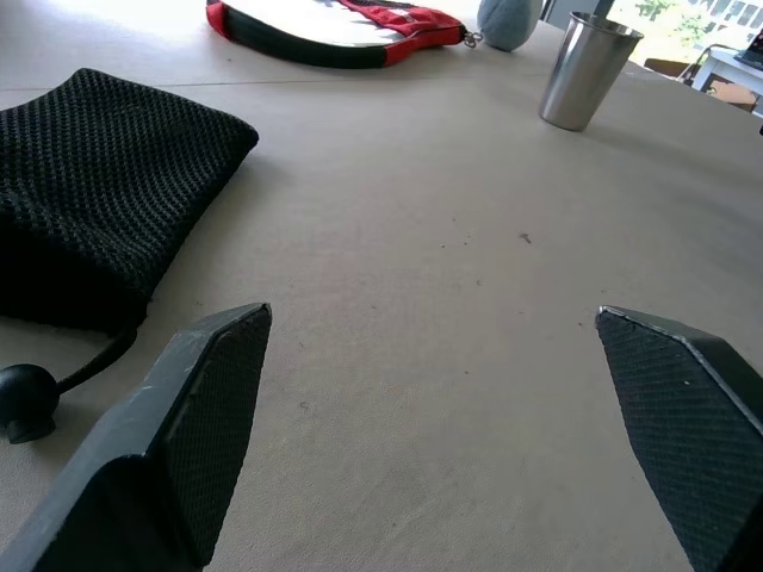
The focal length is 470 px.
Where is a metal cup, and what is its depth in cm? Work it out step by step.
Position in the image: (597, 47)
Edge pixels: (555, 63), (613, 83)
Size in the image = sqrt((613 - 555)^2 + (83 - 63)^2) = 61 px
Real size ≈ 4.8 cm
Distance = focal length * real size / size in the image = 470 * 4.8 / 61 = 37.0 cm
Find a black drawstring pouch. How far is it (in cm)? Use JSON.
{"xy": [115, 163], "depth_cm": 18.7}
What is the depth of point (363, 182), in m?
0.248
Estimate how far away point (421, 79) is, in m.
0.398
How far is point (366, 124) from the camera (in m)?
0.303
